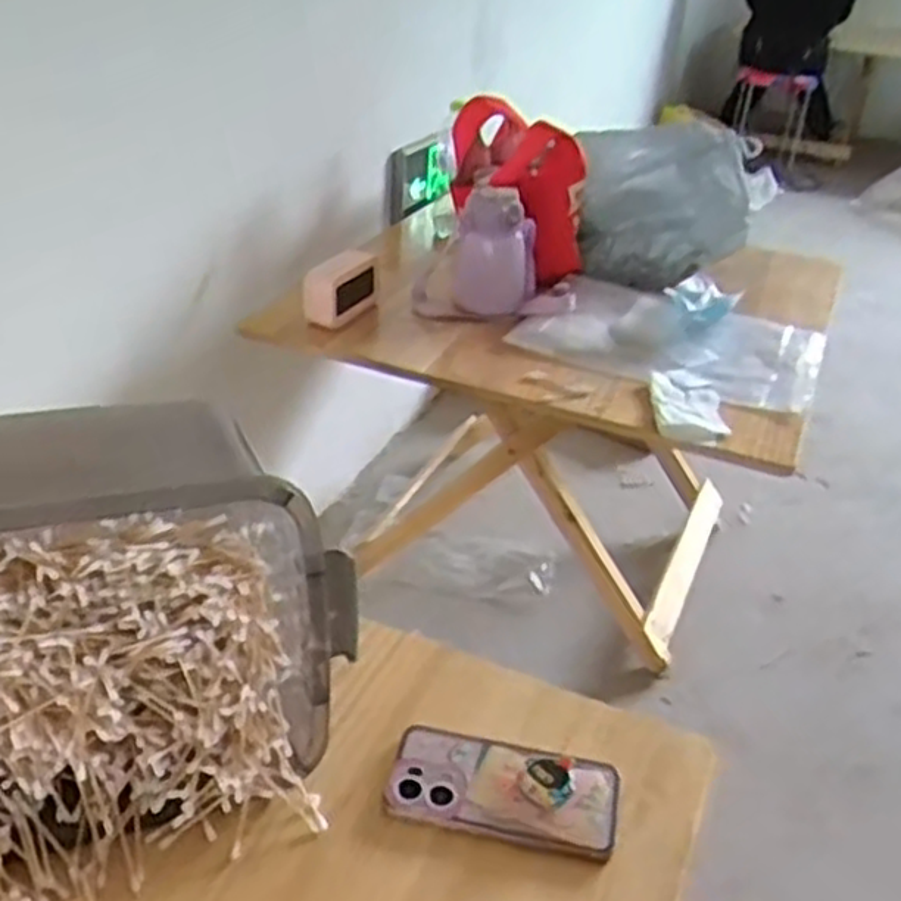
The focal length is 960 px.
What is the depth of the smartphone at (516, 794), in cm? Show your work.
Edges: (391, 769), (618, 815)
Real span across the line of sight ≈ 16.6 cm
Span in the image = √((618 − 391)² + (815 − 769)²) = 232 px
Distance = focal length × real span / span in the image = 960 × 16.6 / 232 = 68.7 cm
